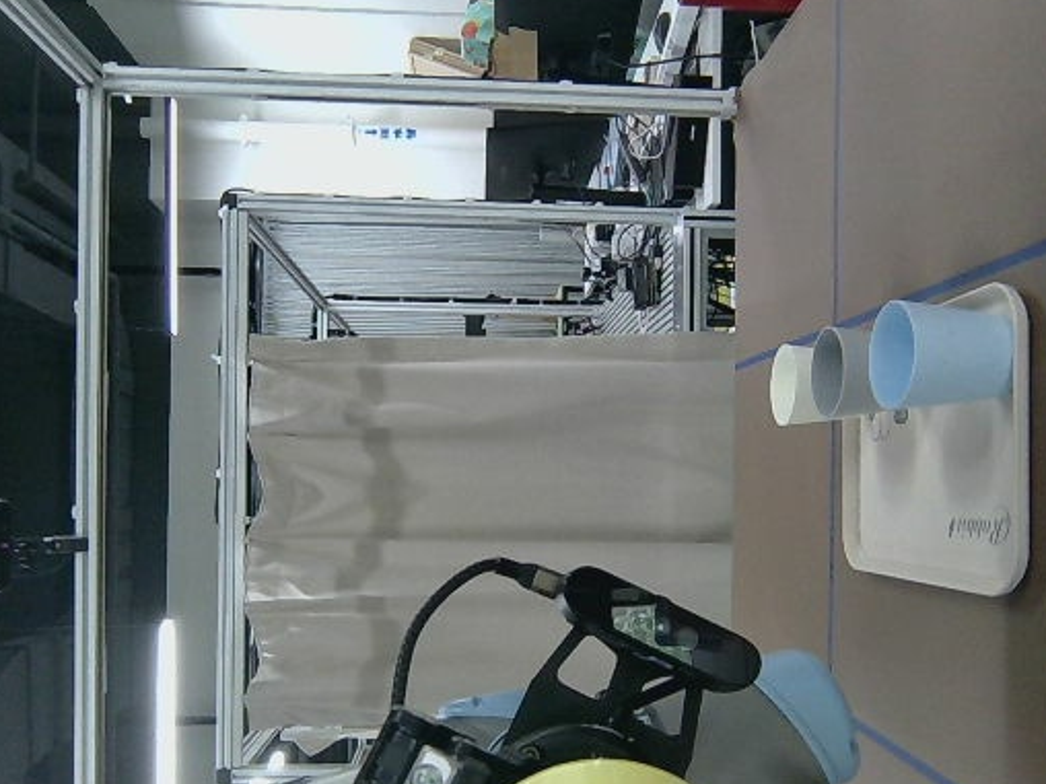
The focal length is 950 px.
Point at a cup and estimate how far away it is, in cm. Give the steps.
Location: (933, 354)
Edge pixels: (940, 305), (940, 402)
Span in the image = 402 - 305 = 97 px
Real span: about 6.6 cm
Depth = focal length * real span / span in the image = 950 * 6.6 / 97 = 64.6 cm
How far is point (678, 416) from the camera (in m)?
1.993
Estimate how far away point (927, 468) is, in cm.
79.3
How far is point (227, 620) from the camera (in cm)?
192.6
